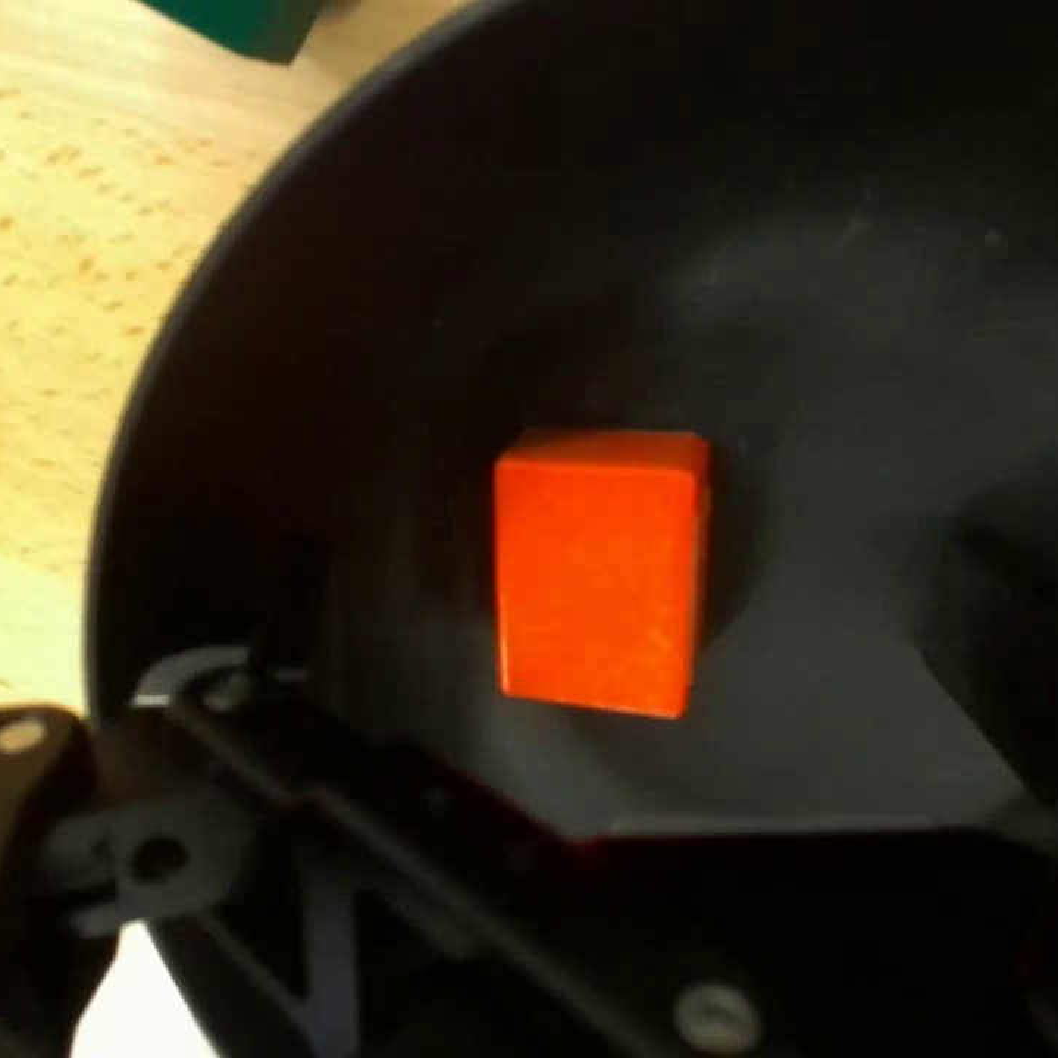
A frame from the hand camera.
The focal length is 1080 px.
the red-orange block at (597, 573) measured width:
31 millimetres.
